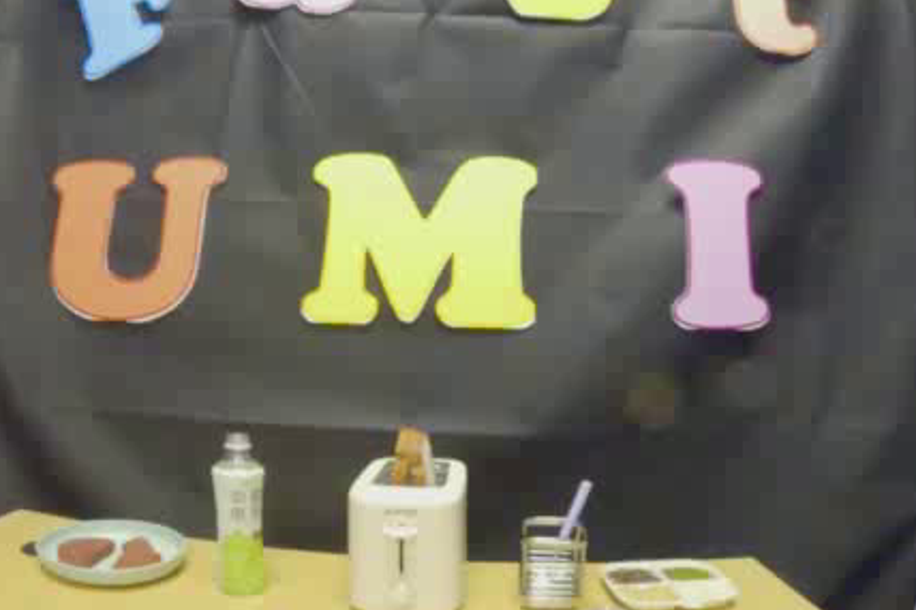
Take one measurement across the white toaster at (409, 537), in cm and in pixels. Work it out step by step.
Real size ≈ 11.9 cm
Edge pixels: (346, 536), (462, 539)
Size in pixels = √((462 - 346)² + (539 - 536)²) = 116 px
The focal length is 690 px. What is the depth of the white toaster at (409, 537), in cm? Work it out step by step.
Distance = focal length × real size / size in pixels = 690 × 11.9 / 116 = 70.8 cm
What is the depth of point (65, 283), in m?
0.958
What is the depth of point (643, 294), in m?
1.006
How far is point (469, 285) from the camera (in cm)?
100.4
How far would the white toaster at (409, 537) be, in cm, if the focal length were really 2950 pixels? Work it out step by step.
Distance = focal length × real size / size in pixels = 2950 × 11.9 / 116 = 302.6 cm
